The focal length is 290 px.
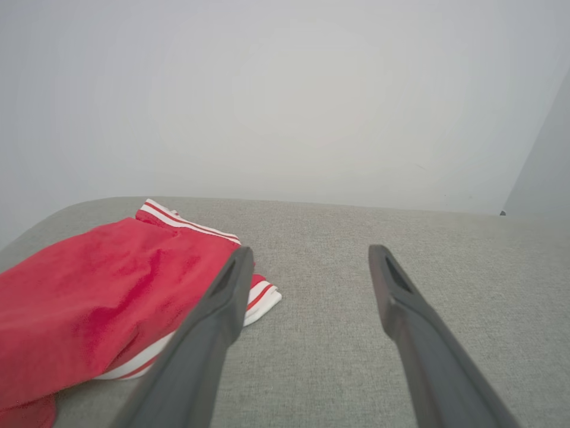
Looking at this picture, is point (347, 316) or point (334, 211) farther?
point (334, 211)

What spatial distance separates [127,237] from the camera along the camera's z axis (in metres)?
0.275

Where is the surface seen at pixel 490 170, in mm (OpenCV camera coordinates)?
(480, -102, 626)

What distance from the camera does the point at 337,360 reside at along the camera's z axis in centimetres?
22.0

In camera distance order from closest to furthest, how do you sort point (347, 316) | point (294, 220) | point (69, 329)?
point (69, 329), point (347, 316), point (294, 220)

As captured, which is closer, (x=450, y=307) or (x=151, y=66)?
(x=450, y=307)

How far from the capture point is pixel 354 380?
20.8 centimetres

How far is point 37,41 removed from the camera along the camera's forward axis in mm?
510

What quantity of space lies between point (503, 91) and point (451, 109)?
4.53 inches

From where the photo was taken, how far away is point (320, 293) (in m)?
0.273

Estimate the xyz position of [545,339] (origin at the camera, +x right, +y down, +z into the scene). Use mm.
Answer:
(230, 112, 229)

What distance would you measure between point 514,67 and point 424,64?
192 mm

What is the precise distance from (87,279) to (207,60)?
441 millimetres

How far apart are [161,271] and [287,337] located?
118 mm

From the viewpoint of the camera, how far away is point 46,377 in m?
0.162

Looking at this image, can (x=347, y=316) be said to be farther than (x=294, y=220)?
No

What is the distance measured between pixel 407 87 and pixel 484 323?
18.23 inches

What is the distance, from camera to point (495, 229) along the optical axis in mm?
372

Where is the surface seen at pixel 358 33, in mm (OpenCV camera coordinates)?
(132, -326, 498)

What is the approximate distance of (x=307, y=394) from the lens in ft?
0.664

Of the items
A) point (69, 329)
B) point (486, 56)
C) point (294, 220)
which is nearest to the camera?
point (69, 329)

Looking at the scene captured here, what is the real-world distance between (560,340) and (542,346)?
23 mm

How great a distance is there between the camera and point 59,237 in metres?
0.371
